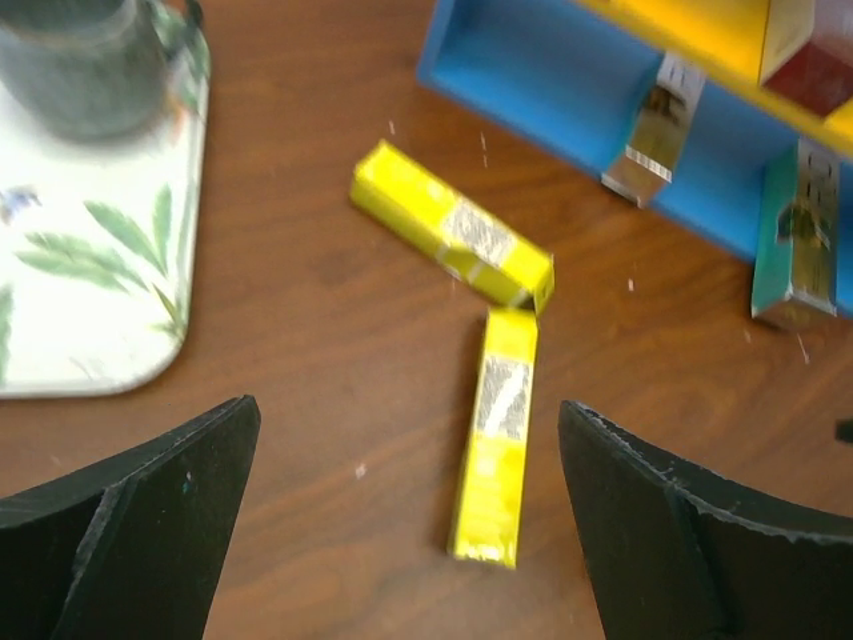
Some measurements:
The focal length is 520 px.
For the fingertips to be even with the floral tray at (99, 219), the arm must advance 20 centimeters.
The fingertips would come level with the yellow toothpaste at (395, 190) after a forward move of 25 centimeters.
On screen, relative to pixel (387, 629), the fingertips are higher.
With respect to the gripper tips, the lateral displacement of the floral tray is 21 centimeters to the left.
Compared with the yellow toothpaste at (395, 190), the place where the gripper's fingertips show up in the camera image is lower.
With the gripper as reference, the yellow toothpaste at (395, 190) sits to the left.
